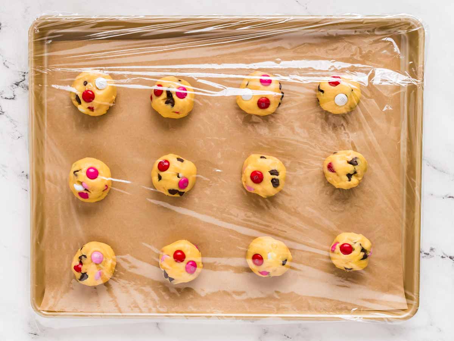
<question>Estimate the camera's range to the spot at (46, 158). Measure in centimetres.</question>
<answer>The depth is 67cm.</answer>
<question>depth from camera for the cookie dough ball near (93, 93)
Measure in centimetres.</question>
<answer>Estimated at 65cm.</answer>
<question>What depth would a depth sensor at the camera report for the spot at (417, 175)? Measure in centimetres.</question>
<answer>Around 66cm.</answer>
